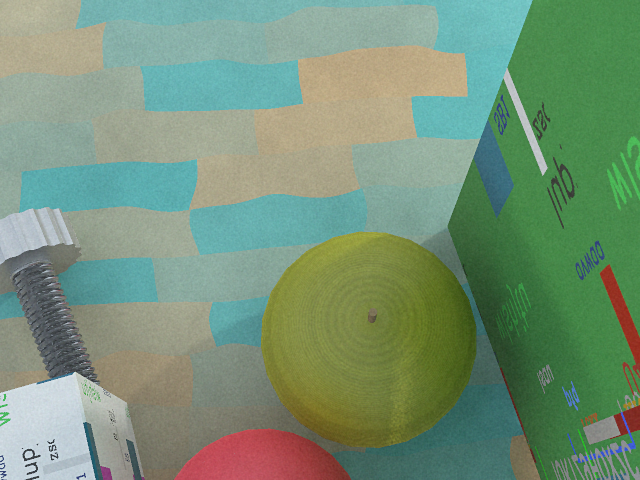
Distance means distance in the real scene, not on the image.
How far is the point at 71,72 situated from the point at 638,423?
0.870 feet

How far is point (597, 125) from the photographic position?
0.204 meters

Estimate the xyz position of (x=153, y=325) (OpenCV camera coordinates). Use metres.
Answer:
(-0.062, 0.032, 0.375)

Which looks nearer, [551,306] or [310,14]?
[551,306]

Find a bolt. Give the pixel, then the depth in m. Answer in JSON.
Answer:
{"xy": [32, 274], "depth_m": 0.354}

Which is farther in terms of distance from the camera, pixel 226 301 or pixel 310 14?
pixel 310 14

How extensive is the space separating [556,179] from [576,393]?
0.070 m

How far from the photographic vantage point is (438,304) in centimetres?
31.4

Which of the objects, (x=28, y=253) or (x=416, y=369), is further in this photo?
(x=28, y=253)

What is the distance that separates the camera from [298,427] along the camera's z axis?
1.196 feet

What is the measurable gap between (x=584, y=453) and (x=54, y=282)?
0.188 meters

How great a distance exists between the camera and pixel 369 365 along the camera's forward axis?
0.306m

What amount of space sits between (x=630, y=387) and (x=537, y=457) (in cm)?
12.6

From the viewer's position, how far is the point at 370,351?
0.306 meters

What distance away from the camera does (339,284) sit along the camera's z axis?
0.313 m

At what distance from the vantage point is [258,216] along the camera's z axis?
386mm

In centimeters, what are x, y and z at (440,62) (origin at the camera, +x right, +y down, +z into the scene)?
(4.8, -7.1, 40.3)

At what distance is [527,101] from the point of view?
9.59 inches
